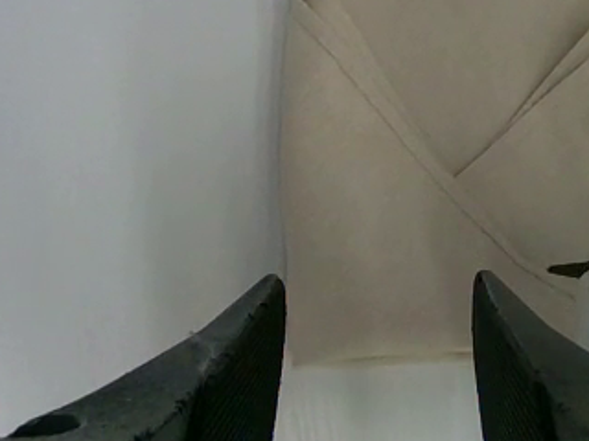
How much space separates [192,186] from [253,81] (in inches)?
2.69

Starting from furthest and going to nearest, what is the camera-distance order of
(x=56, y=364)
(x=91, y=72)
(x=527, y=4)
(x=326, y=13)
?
1. (x=527, y=4)
2. (x=326, y=13)
3. (x=91, y=72)
4. (x=56, y=364)

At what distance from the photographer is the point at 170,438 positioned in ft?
0.244

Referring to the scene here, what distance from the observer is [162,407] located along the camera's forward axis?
85 millimetres

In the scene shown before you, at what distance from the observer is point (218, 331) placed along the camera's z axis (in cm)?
11.4

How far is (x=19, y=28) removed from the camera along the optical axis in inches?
14.42

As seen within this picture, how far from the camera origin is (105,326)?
0.354 m

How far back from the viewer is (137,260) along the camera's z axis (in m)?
0.363

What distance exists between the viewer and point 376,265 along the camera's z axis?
0.396 metres

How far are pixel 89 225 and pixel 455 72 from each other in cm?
23.2

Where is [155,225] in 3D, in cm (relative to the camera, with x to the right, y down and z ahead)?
(-6.8, 0.2, 36.9)

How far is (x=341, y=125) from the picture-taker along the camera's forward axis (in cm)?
40.4

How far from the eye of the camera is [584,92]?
18.24 inches

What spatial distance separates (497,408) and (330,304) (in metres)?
0.276

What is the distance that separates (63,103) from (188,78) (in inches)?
2.50

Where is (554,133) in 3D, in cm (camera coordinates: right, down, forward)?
(16.8, -5.6, 45.0)

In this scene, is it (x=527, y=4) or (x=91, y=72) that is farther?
(x=527, y=4)

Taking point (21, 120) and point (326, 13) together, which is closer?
point (21, 120)

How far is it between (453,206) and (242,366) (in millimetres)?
329

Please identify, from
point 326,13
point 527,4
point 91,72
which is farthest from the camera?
point 527,4

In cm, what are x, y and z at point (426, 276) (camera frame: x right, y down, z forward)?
(7.5, 3.2, 40.5)

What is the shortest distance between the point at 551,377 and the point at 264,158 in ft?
1.021
